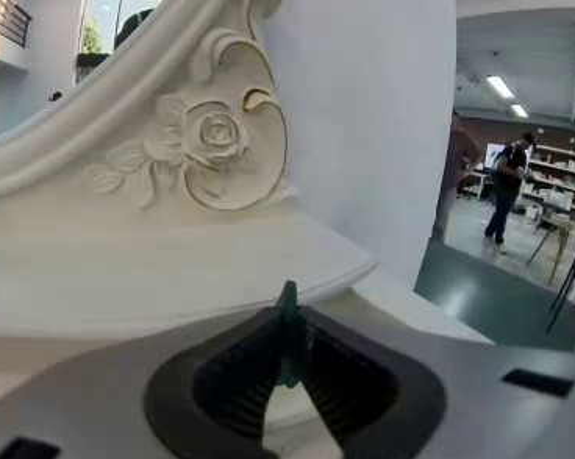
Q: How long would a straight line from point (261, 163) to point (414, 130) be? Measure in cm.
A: approximately 41.0 centimeters
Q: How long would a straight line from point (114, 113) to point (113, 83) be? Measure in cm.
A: approximately 2.5 centimeters
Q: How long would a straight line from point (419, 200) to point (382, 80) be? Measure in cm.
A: approximately 33.4 centimeters
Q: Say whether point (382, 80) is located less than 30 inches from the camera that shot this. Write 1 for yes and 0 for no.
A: 1
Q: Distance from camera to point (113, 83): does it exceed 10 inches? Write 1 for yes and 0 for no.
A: 0
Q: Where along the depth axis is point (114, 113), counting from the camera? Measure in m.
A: approximately 0.154 meters
